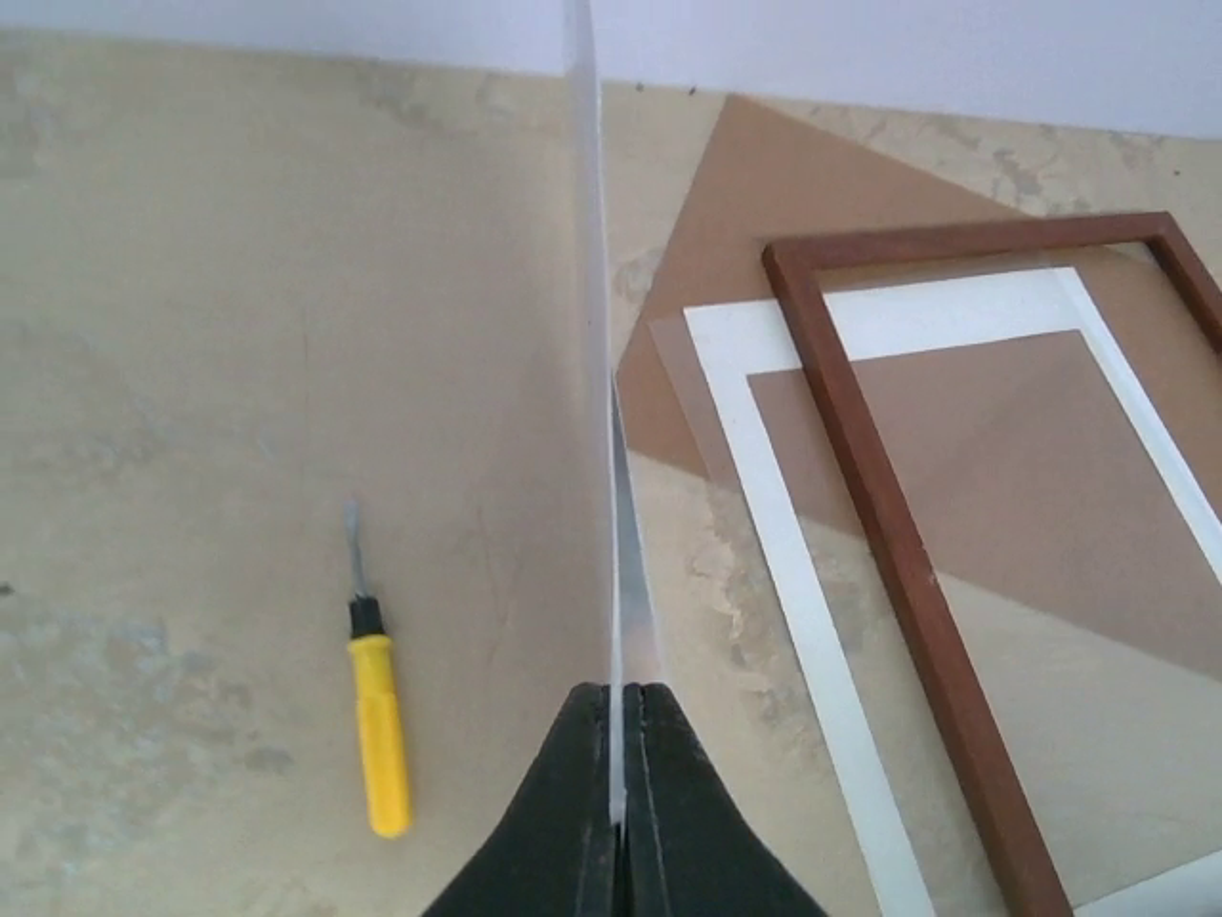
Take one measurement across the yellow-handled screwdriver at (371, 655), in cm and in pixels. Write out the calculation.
True span: about 15.0 cm
Endpoints: (354, 504), (393, 836)
Span in the image = sqrt((393 - 354)^2 + (836 - 504)^2) = 334 px
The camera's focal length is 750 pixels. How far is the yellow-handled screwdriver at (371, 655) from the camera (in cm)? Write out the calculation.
Depth = focal length * true span / span in the image = 750 * 15.0 / 334 = 33.7 cm
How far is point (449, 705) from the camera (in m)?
0.336
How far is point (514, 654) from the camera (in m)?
0.351
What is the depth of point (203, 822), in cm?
30.1
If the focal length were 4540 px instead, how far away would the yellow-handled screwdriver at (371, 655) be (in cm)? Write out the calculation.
Depth = focal length * true span / span in the image = 4540 * 15.0 / 334 = 203.9 cm
